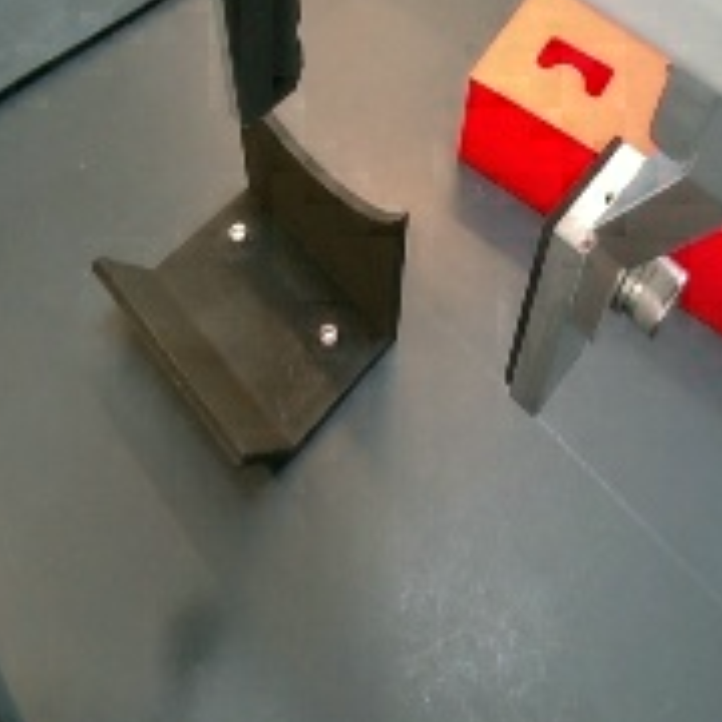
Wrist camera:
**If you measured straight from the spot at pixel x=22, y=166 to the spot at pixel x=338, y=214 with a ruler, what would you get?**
22.5 cm

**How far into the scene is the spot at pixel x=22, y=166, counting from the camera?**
39.7 cm

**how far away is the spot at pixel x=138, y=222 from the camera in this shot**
37.8 cm

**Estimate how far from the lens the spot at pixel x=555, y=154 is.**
35.5 cm

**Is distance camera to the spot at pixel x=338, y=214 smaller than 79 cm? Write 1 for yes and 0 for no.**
1

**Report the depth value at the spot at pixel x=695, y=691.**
27.3 cm

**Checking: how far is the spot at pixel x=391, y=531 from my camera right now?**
30.1 cm

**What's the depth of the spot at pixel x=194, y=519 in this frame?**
30.2 cm

